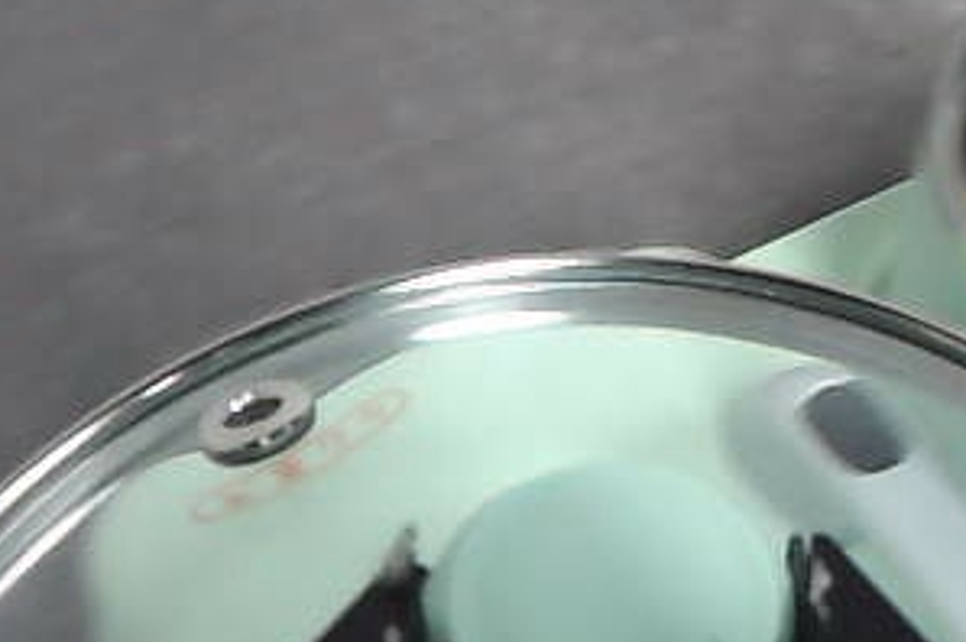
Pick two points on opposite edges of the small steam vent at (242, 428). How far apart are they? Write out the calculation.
Physical size ≈ 1.4 cm
Edge pixels: (199, 448), (312, 399)
Size in pixels = sqrt((312 - 199)^2 + (448 - 399)^2) = 123 px
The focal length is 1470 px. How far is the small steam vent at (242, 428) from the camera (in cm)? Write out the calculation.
Distance = focal length * physical size / size in pixels = 1470 * 1.4 / 123 = 16.7 cm
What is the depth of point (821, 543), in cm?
11.7
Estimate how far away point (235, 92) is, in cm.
51.6
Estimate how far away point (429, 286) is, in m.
0.19
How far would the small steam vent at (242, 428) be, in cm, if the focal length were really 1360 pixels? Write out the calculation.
Distance = focal length * physical size / size in pixels = 1360 * 1.4 / 123 = 15.5 cm
